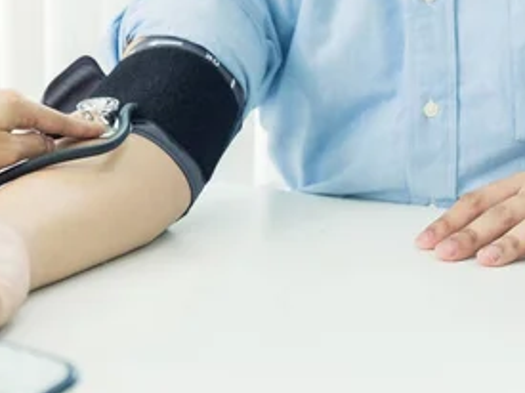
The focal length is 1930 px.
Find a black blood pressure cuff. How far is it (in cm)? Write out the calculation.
Pixel: (165, 102)
Opposite edges: (73, 63), (237, 130)
Apparent size = sqrt((237 - 73)^2 + (130 - 63)^2) = 177 px
Physical size: about 13.3 cm
Depth = focal length * physical size / apparent size = 1930 * 13.3 / 177 = 145.0 cm
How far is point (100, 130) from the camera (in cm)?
136.9
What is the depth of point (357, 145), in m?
1.57
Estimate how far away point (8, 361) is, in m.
0.91
